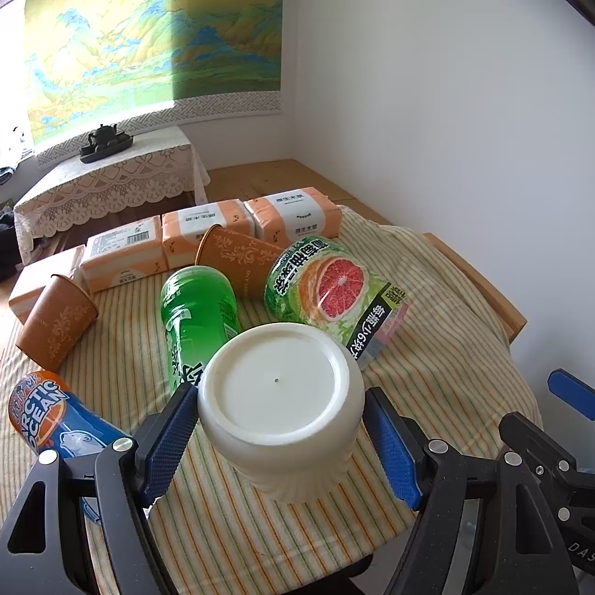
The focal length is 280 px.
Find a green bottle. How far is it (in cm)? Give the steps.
Location: (197, 296)
Edge pixels: (165, 331), (238, 323)
Span in pixels = √((238 − 165)² + (331 − 323)²) = 73 px
Real span ≈ 5.7 cm
Distance = focal length × real span / span in pixels = 280 × 5.7 / 73 = 21.9 cm
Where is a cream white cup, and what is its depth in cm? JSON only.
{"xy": [280, 395], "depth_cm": 10.3}
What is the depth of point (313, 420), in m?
0.09
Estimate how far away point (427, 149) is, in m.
0.76
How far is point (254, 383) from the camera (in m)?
0.11
